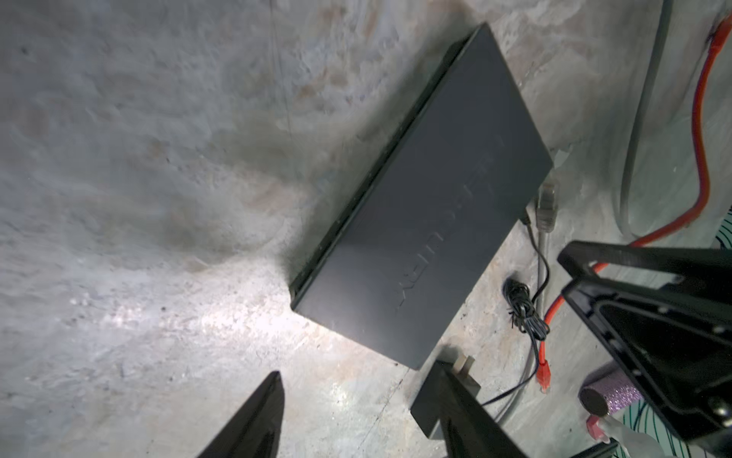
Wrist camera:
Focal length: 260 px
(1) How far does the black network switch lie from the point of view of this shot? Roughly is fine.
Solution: Roughly 5 inches from the viewpoint.
